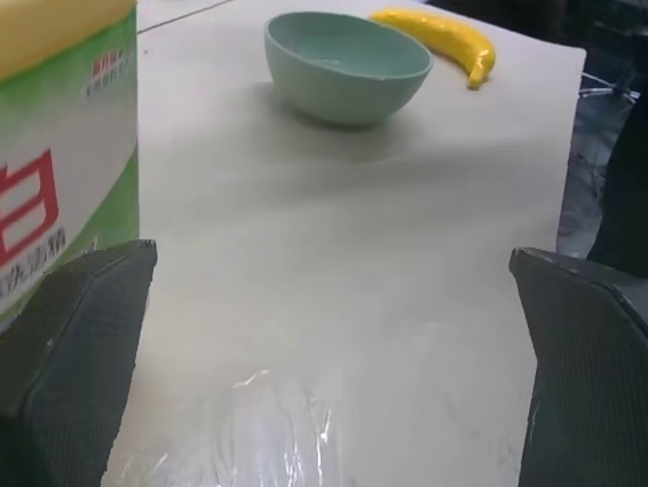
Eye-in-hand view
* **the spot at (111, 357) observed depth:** 0.075 meters.
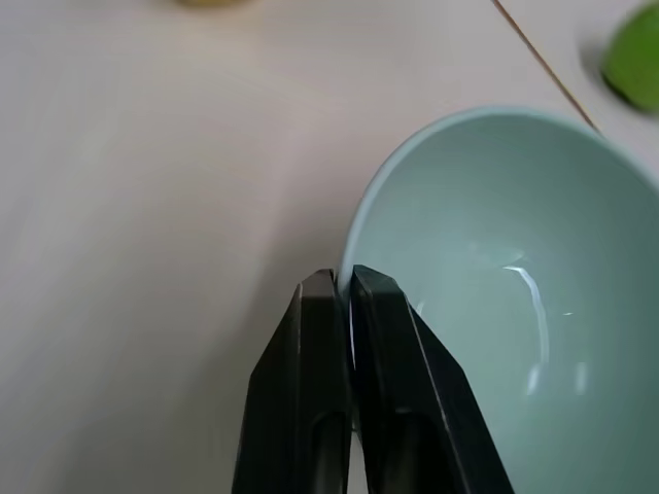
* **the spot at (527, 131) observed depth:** 0.111 meters.
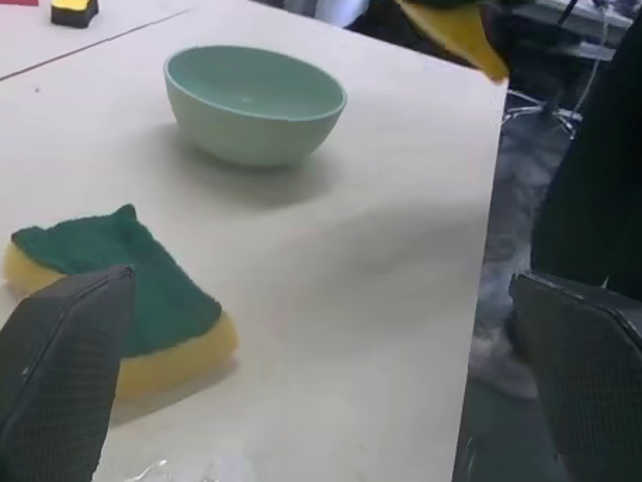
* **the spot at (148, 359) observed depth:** 0.214 meters.
